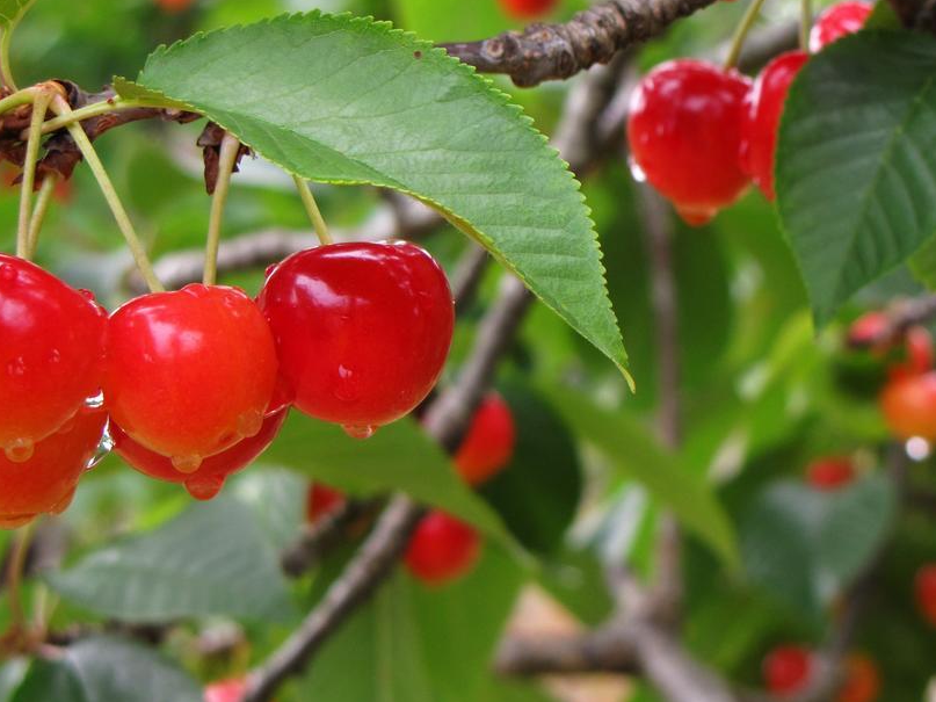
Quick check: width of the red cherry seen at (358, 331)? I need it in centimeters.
around 2.1 centimeters

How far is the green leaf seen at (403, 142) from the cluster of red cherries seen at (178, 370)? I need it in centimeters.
around 3.5 centimeters

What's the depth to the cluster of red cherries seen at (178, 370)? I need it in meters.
around 0.199 meters

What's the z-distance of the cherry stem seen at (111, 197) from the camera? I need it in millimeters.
around 208 millimeters

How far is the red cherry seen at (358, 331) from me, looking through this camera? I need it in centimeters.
around 20.8 centimeters

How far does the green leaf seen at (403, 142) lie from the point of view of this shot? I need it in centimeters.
around 19.3 centimeters

